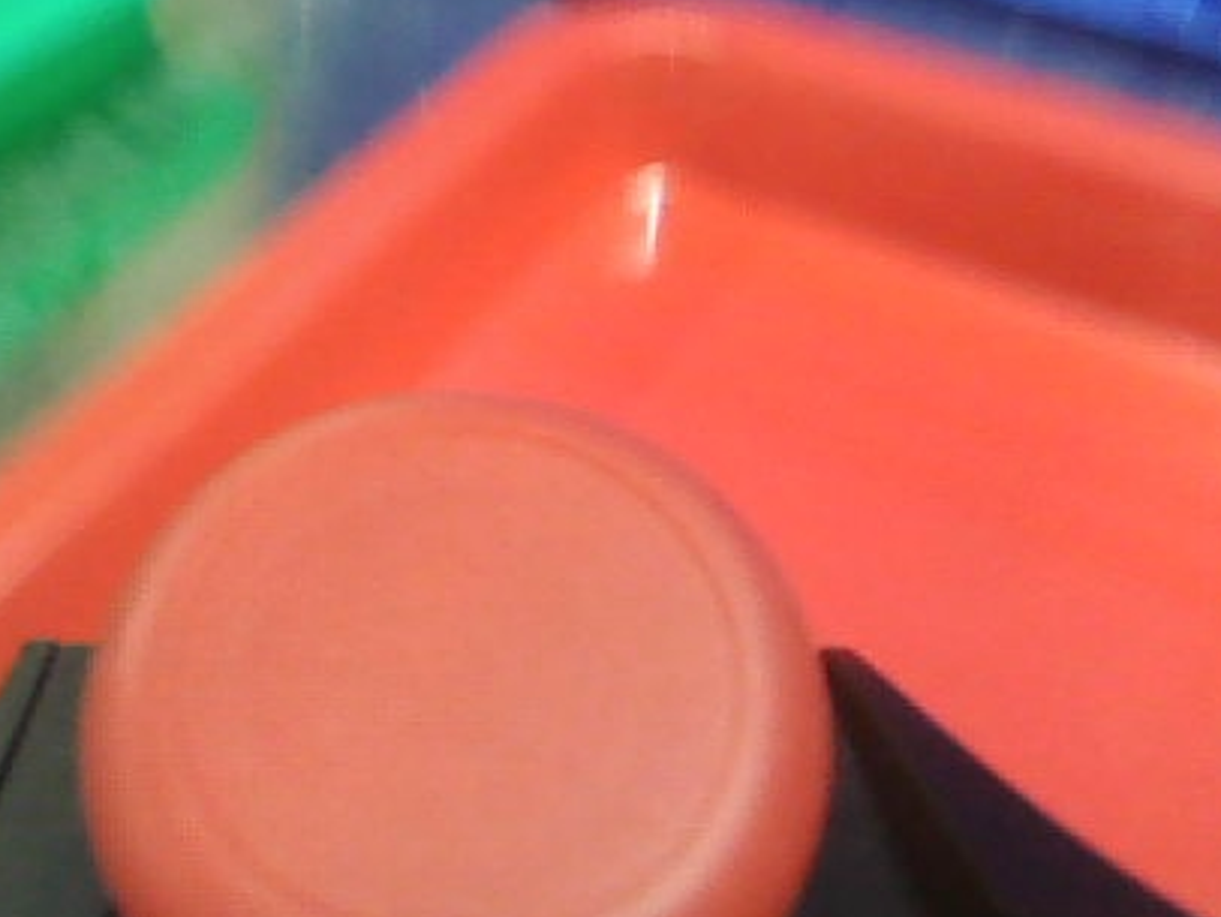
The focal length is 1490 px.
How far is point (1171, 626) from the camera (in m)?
0.22
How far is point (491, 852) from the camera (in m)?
0.07
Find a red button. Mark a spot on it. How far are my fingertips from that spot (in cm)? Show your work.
Where the fingertips would meet: at (439, 733), depth ≈ 12.0 cm
Red button: at (449, 726), depth ≈ 7.6 cm
Ahead = object depth - fingertip depth = 7.6 - 12.0 = -4.4 cm
Right of the fingertips ≈ 0.0 cm
Down from the fingertips ≈ -1.1 cm
Straight-line distance = √(ahead² + right² + down²) = √((-4.4)² + 0.0² + (-1.1)²) = 4.5 cm
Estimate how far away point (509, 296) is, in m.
0.26
